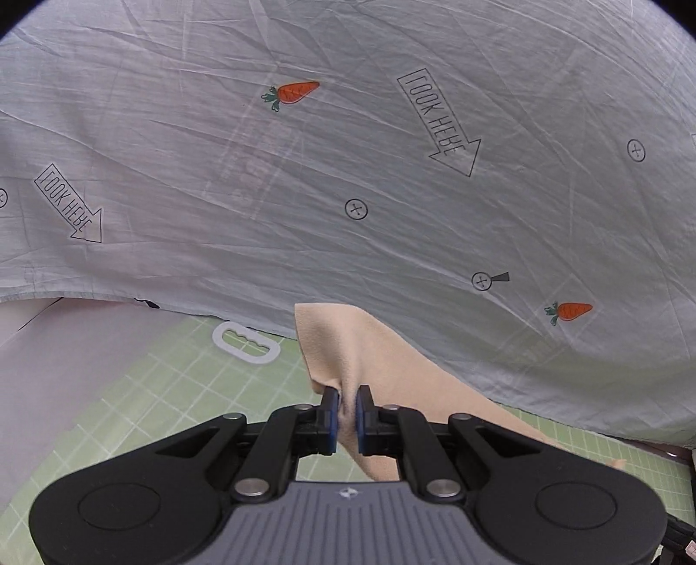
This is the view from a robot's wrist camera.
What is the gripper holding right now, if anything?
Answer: It is pinching a piece of beige cloth between its fingers.
Say which is more distant from the camera: the point at column 360, row 299 or the point at column 292, row 85.
Answer: The point at column 360, row 299
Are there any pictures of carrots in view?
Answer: Yes, there are orange carrots with green tops on the pale sheet.
Compute the depth of the green grid mat at pixel column 144, row 404 in camera coordinates. In metres, please. Round it.
Answer: 0.31 meters
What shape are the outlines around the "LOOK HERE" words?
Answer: Arrows
